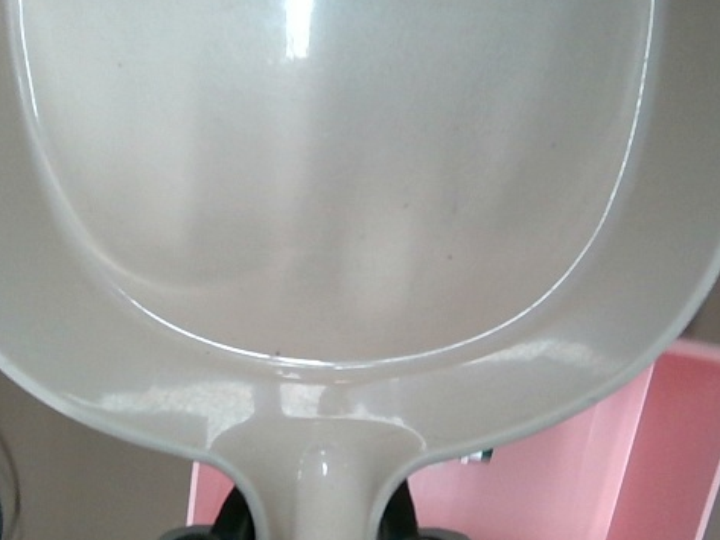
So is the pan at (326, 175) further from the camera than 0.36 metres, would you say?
No
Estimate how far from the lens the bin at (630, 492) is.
0.424 metres
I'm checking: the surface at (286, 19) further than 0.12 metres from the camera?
Yes
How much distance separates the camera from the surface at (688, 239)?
0.159 metres
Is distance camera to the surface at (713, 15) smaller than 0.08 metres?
No
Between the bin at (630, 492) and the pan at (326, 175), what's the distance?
0.367 metres
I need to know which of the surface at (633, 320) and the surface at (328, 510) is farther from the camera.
The surface at (633, 320)
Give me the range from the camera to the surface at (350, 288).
0.193 metres
